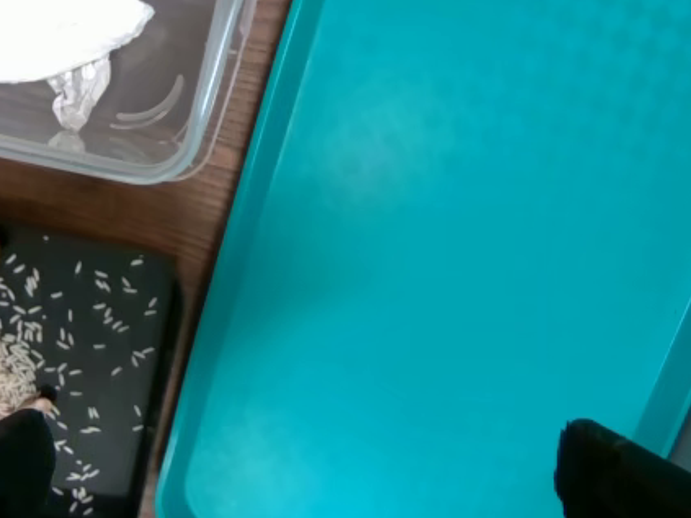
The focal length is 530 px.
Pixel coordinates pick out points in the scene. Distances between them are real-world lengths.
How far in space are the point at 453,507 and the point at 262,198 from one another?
231 mm

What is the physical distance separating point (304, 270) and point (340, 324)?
0.126 ft

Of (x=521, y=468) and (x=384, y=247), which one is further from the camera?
(x=521, y=468)

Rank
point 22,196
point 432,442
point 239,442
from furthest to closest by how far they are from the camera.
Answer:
point 432,442 → point 239,442 → point 22,196

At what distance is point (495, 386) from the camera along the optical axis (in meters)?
0.332

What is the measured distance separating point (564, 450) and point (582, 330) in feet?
0.847

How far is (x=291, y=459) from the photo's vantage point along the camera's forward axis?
319 mm

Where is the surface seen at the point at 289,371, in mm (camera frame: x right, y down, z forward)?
(-33, 65, 306)

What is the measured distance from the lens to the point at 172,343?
29.1cm

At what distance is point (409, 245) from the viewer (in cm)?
30.3

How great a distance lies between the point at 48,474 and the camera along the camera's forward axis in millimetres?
93

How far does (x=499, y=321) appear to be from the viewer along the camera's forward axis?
1.060ft

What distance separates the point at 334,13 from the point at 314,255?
4.97 inches

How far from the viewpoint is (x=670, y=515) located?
0.071 meters

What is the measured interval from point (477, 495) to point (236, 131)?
0.887 ft

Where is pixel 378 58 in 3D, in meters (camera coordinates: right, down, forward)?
(0.017, -0.105, 0.277)

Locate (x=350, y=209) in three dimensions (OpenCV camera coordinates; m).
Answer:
(0.002, -0.027, 0.292)

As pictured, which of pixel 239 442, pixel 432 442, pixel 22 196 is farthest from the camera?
pixel 432 442

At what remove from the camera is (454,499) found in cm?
34.5

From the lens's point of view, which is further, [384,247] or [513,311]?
[513,311]

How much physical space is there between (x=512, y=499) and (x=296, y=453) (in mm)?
146

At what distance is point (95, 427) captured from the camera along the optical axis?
290 mm

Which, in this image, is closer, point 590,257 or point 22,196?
point 22,196
